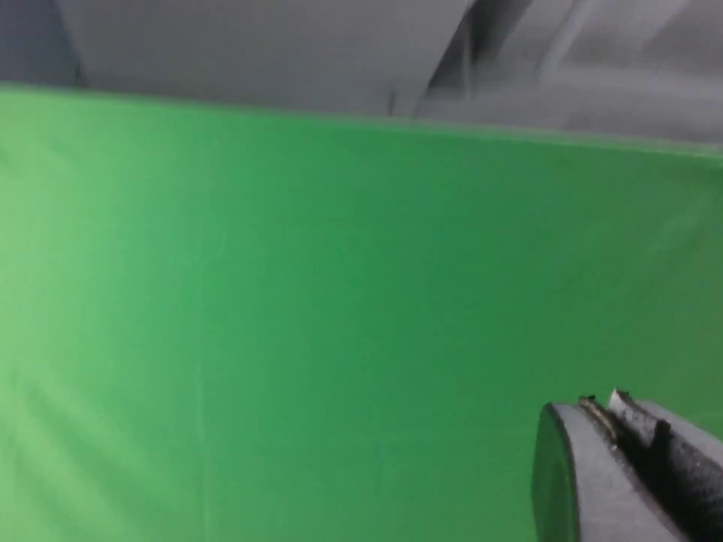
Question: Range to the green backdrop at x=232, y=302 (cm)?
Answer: 74 cm.

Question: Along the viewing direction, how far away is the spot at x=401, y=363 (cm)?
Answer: 75 cm.

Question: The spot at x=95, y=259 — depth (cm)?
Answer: 72 cm.

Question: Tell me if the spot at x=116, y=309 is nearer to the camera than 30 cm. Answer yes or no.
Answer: No.

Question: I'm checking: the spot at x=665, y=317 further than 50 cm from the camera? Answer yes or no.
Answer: Yes.

